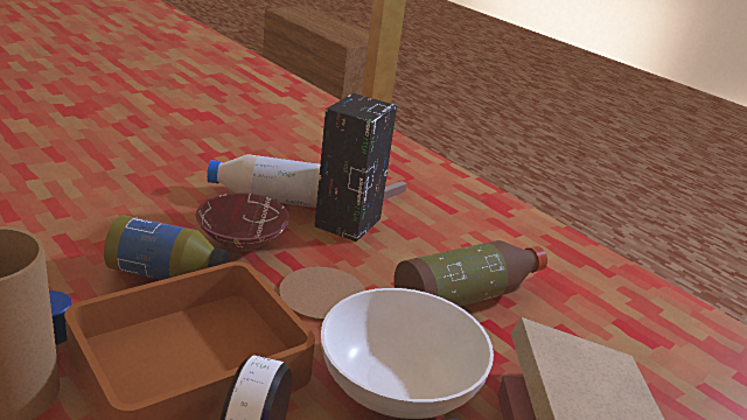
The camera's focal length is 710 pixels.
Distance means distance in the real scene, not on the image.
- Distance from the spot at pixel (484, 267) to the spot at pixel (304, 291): 19.8 centimetres
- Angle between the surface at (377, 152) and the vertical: 0°
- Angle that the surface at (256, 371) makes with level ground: 0°
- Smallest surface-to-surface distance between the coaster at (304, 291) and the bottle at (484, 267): 3.2 centimetres
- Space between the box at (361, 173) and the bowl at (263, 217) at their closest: 4.5 centimetres
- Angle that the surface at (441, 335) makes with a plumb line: 39°
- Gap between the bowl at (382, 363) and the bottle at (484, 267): 1.1 centimetres
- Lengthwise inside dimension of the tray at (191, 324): 17.1 centimetres
